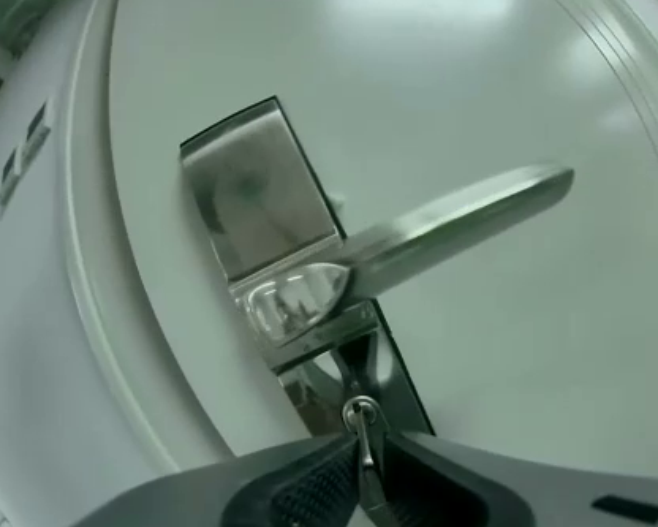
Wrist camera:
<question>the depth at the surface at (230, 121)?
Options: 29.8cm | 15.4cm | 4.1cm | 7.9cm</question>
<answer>15.4cm</answer>
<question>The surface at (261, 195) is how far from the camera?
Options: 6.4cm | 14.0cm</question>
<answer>14.0cm</answer>
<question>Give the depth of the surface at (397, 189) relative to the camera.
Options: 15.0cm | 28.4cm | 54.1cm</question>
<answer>15.0cm</answer>
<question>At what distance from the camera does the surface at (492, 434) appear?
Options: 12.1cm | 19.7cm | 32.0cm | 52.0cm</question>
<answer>12.1cm</answer>
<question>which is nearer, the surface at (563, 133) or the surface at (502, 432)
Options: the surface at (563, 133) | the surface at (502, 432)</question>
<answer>the surface at (502, 432)</answer>
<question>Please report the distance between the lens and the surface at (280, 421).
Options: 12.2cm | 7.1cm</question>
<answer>12.2cm</answer>
